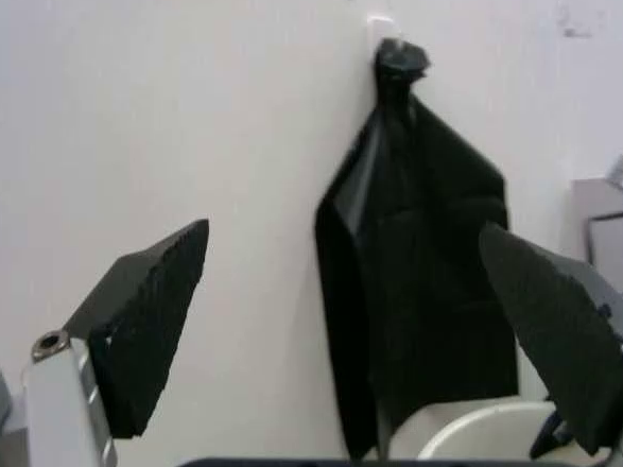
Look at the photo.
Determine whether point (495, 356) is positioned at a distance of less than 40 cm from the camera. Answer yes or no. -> no
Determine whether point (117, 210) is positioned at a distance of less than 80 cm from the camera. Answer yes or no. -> yes
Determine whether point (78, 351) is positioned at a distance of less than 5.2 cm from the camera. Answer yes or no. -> no
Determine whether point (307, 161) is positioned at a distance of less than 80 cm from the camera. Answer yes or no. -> yes
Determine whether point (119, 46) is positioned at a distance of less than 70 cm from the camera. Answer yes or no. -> yes
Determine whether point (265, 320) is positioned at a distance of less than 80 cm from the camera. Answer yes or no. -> yes
